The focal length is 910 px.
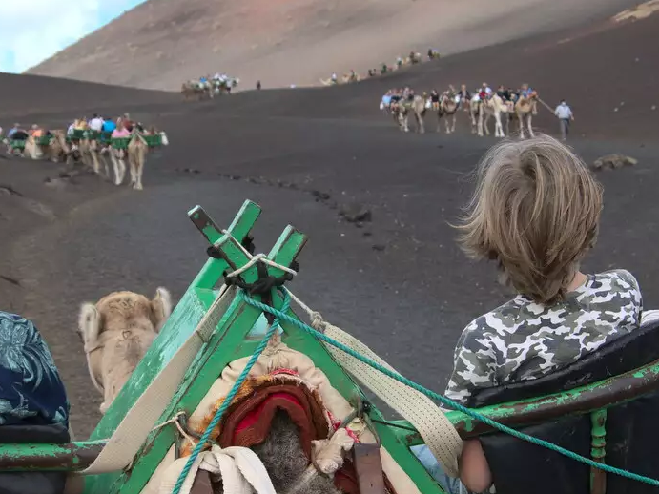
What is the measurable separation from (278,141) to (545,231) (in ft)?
96.4

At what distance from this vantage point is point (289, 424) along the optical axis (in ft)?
7.23

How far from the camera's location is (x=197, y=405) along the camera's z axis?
2.22m

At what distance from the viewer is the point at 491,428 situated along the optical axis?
2.20 meters

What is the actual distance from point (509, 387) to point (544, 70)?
3552 centimetres

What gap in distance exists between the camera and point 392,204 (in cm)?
1855

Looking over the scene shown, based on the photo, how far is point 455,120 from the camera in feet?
110

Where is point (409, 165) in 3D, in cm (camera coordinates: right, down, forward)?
(203, -205, 2321)

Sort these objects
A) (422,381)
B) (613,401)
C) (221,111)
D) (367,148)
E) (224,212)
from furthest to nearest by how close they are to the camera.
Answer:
1. (221,111)
2. (367,148)
3. (224,212)
4. (422,381)
5. (613,401)

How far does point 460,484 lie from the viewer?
2.71 meters

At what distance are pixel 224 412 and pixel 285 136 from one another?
3028cm

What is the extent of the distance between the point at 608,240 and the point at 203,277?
11.9m

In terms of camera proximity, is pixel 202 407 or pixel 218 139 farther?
pixel 218 139

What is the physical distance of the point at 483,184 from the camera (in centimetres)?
249

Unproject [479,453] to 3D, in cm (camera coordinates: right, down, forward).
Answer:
(37, 52, 224)

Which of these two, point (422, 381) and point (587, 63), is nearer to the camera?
point (422, 381)

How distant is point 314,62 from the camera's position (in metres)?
71.3

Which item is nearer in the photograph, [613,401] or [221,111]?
[613,401]

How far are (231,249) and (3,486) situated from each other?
0.78 m

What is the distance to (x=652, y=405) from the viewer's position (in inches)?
88.0

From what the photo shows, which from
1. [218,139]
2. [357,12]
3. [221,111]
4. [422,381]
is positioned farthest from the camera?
[357,12]

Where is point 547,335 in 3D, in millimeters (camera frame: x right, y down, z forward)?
(568, 232, 2352)

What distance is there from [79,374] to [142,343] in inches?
181
